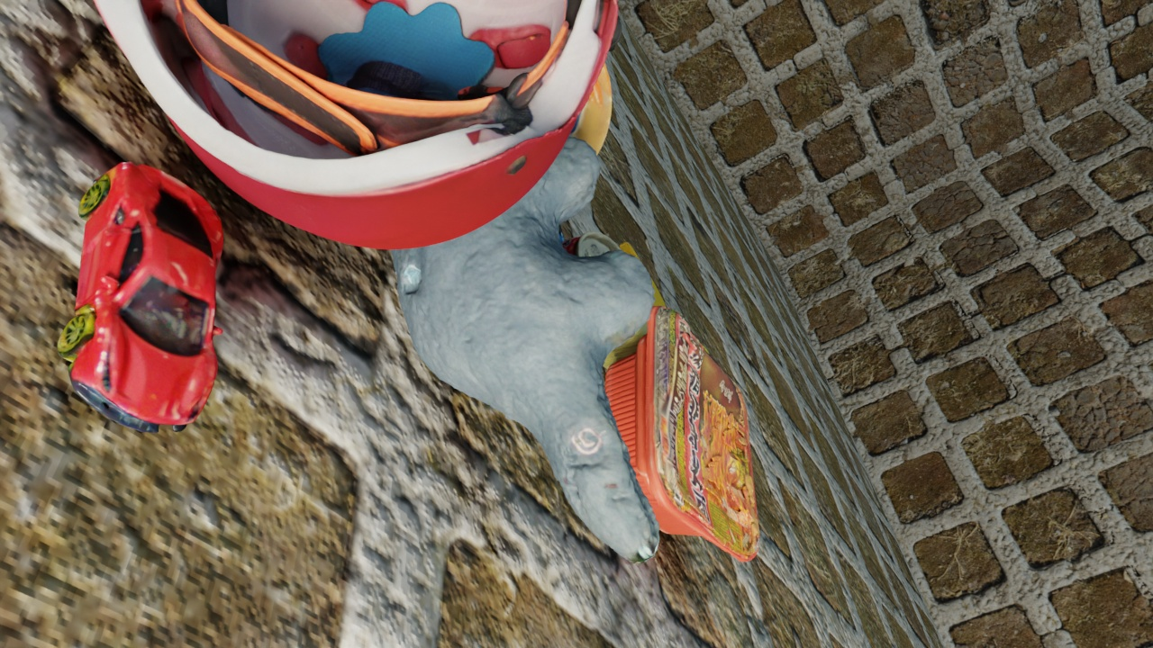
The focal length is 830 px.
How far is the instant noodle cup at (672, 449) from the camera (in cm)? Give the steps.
Opposite edges: (654, 306), (749, 561)
Physical span ~ 21.8 cm
Apparent span = sqrt((749 - 654)**2 + (561 - 306)**2) = 272 px
Distance = focal length * physical span / apparent span = 830 * 21.8 / 272 = 66.5 cm
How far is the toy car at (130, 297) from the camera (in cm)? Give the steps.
Opposite edges: (164, 172), (125, 425)
Physical span ~ 9.2 cm
Apparent span = sqrt((164 - 125)**2 + (425 - 172)**2) = 256 px
Distance = focal length * physical span / apparent span = 830 * 9.2 / 256 = 29.8 cm
